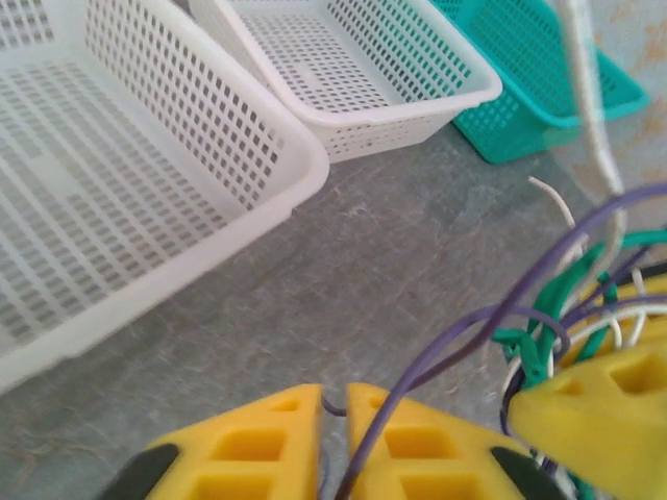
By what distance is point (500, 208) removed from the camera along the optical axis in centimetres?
48.9

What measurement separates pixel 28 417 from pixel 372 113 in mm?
316

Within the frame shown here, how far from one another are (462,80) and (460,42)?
0.140 ft

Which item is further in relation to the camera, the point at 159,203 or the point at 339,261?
the point at 339,261

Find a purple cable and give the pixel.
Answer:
[490, 323]

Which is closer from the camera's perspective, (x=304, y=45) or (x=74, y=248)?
(x=74, y=248)

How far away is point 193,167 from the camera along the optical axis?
36.7 centimetres

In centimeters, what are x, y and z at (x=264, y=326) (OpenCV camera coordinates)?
(-5.0, 5.9, 32.2)

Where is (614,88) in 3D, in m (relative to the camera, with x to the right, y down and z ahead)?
(0.399, -0.228, 0.567)

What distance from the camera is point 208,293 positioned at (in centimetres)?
32.2

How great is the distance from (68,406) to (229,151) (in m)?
0.216

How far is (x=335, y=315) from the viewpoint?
0.346 metres

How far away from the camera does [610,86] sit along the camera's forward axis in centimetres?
57.0

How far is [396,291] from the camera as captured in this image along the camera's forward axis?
0.378 meters

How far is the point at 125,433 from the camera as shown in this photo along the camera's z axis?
25.6 centimetres

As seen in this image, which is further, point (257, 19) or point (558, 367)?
point (257, 19)

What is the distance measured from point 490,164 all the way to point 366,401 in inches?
20.23

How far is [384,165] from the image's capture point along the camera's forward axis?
465 millimetres
